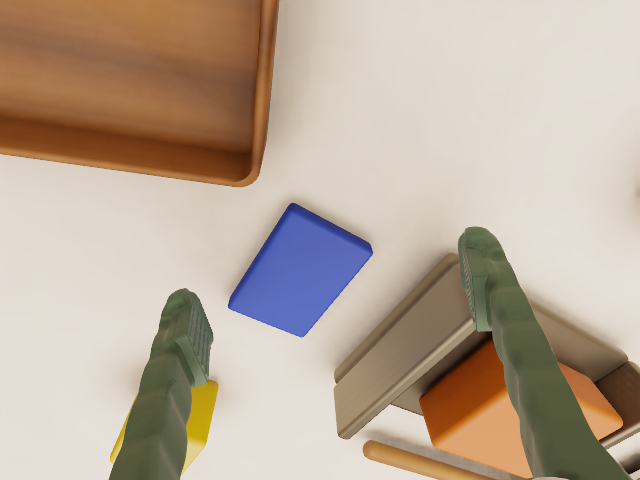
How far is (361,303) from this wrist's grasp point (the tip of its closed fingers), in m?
0.066

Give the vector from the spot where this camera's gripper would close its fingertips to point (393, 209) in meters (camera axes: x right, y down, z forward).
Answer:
(0.036, -0.040, 0.022)

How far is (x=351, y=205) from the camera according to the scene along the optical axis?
0.640 feet

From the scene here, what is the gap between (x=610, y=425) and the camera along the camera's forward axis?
223mm

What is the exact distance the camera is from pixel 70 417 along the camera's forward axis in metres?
0.284

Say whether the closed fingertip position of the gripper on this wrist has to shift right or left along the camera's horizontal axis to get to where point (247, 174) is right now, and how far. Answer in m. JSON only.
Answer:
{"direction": "left", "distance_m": 0.035}

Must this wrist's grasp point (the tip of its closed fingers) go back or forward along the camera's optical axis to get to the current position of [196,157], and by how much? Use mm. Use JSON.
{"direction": "back", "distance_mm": 20}

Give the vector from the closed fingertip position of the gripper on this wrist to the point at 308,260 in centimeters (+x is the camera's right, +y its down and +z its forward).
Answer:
(-1.1, -1.2, 2.3)

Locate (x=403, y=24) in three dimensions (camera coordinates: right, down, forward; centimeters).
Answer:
(3.5, -9.2, 15.1)

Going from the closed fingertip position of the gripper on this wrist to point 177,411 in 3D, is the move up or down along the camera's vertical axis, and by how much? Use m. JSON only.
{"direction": "down", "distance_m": 0.034}

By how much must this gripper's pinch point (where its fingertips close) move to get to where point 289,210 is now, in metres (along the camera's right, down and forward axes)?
(-0.020, -0.038, 0.009)

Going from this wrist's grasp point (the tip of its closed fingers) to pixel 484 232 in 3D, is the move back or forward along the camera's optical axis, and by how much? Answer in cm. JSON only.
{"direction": "back", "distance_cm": 2.2}

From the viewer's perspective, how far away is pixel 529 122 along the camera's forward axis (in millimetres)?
175

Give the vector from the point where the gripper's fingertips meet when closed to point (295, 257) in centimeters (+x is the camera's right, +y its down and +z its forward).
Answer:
(-1.8, -1.3, 2.2)

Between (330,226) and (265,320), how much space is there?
0.076m

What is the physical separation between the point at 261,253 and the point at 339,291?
0.052m

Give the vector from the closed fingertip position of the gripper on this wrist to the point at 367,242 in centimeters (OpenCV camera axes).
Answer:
(2.3, -2.2, 2.9)

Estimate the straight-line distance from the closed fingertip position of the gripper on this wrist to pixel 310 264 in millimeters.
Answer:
28

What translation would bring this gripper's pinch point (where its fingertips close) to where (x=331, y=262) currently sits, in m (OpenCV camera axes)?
(0.002, -0.010, 0.025)

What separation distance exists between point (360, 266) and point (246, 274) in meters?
0.066
